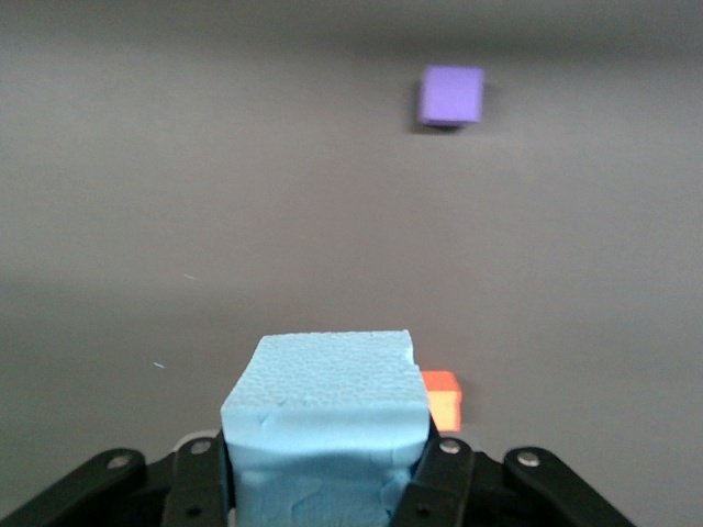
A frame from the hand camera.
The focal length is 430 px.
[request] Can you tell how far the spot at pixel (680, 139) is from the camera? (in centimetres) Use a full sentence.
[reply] From where the picture was taken, the spot at pixel (680, 139) is about 56.6 centimeters away.
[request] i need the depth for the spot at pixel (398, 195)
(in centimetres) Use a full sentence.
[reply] From where the picture was taken, the spot at pixel (398, 195) is about 58.8 centimeters away.
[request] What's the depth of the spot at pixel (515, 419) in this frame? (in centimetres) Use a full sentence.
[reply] Relative to the camera, the spot at pixel (515, 419) sits at a depth of 65.2 centimeters.
